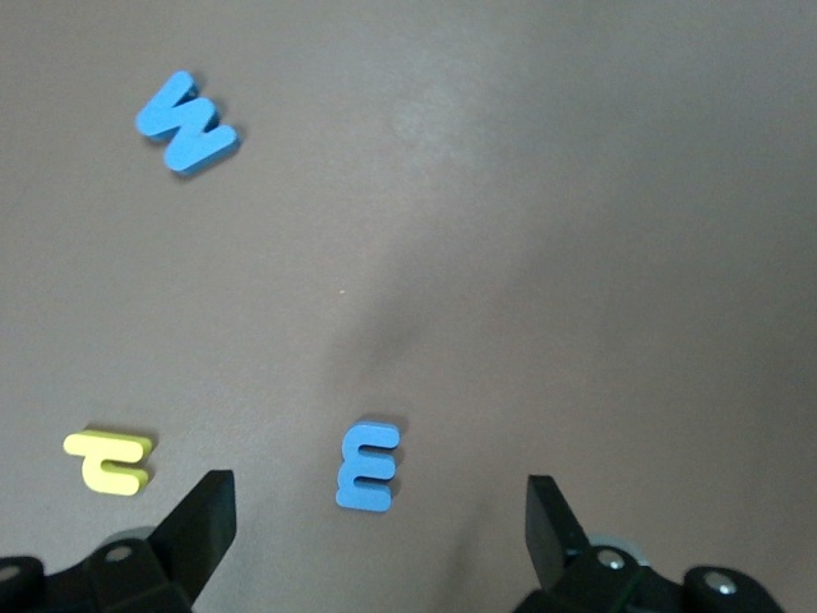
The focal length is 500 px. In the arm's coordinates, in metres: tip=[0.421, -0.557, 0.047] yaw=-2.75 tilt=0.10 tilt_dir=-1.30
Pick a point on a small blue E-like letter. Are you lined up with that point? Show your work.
Small blue E-like letter: pixel (369, 465)
Spot straight below the gripper: (387, 459)
Offset right in the image ≈ -0.008 m
Offset up in the image ≈ -0.003 m
Image right, in the arm's axes = (cos(yaw), sin(yaw)) = (cos(-2.75), sin(-2.75)) = (-0.924, -0.382)
Image up, in the arm's axes = (-sin(yaw), cos(yaw)) = (0.382, -0.924)
Move = offset right · image right + offset up · image up = -0.008 · (-0.924, -0.382) + (-0.003) · (0.382, -0.924) = (0.006, 0.006) m
New position = tip + move = (0.421, -0.557) + (0.006, 0.006) = (0.427, -0.551) m
Distance to move = √(0.006² + 0.006²) = 0.008 m
Lined up (within 0.02 m)? 0.008 < 0.02, so yes
